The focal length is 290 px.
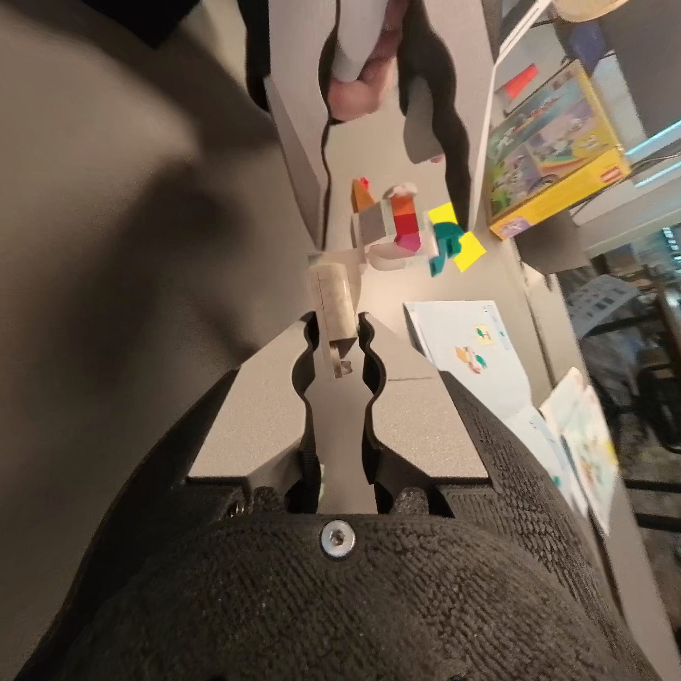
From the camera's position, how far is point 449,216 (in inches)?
13.48

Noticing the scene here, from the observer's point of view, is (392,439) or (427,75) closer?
(392,439)

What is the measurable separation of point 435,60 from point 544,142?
1.212 ft

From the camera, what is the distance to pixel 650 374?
2.063 metres

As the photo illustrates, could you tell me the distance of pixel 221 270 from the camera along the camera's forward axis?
0.154 m

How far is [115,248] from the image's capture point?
127 mm

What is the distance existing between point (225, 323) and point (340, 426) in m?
0.087

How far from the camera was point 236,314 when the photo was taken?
0.152m

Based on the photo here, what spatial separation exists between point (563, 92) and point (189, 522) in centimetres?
58.4

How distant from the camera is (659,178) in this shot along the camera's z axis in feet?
11.968

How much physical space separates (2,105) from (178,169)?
0.064 meters

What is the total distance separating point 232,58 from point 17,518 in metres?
0.284

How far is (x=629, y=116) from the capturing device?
2965 mm

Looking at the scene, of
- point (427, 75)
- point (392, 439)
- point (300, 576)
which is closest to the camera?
point (300, 576)

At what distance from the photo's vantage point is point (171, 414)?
12.2 centimetres

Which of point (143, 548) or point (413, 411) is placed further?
point (413, 411)

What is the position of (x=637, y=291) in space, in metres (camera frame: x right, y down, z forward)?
(1.840, -0.305, 1.772)

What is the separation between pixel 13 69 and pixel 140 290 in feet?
0.356

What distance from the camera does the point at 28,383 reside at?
0.327 feet

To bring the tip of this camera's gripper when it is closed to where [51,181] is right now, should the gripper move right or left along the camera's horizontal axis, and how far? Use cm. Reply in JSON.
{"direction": "left", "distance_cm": 12.2}

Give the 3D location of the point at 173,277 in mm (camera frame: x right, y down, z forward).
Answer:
(-81, -30, 138)

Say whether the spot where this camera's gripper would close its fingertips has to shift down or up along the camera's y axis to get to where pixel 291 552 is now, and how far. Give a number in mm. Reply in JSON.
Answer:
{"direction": "down", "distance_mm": 49}

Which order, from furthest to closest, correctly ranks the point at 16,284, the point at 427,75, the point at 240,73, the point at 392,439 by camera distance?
1. the point at 240,73
2. the point at 427,75
3. the point at 16,284
4. the point at 392,439

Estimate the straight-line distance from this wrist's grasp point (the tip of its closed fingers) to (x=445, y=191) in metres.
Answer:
0.300

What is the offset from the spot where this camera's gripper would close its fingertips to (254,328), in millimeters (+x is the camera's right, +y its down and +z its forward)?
(-46, 7, 2)

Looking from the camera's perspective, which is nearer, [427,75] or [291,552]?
[291,552]

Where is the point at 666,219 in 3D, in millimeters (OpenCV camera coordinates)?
(4223, -1564, 3700)
